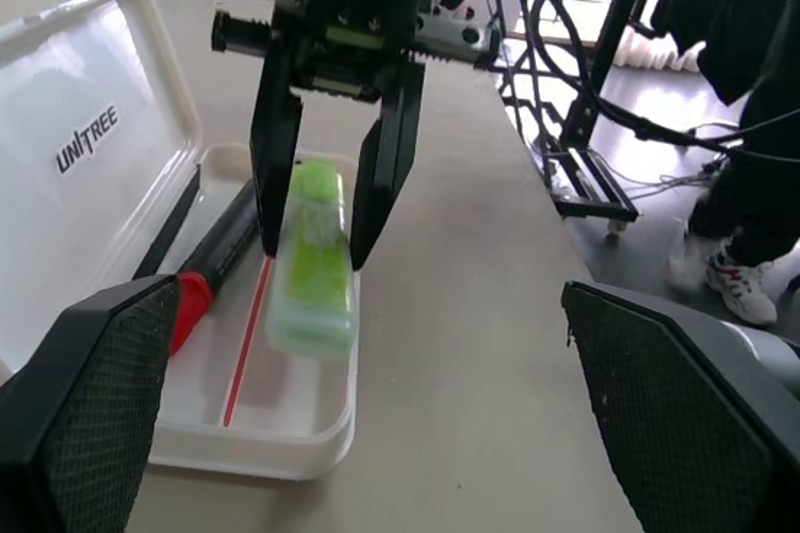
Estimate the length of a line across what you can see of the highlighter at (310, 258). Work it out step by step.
Actual size: about 2.6 cm
Opposite edges: (277, 254), (350, 263)
Apparent size = sqrt((350 - 277)^2 + (263 - 254)^2) = 74 px
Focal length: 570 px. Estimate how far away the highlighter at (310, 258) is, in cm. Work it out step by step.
Depth = focal length * actual size / apparent size = 570 * 2.6 / 74 = 20.0 cm
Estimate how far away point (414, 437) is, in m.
0.180
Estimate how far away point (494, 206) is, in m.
0.321
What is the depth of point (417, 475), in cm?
16.9
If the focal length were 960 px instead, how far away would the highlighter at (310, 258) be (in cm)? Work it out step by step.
Depth = focal length * actual size / apparent size = 960 * 2.6 / 74 = 33.7 cm
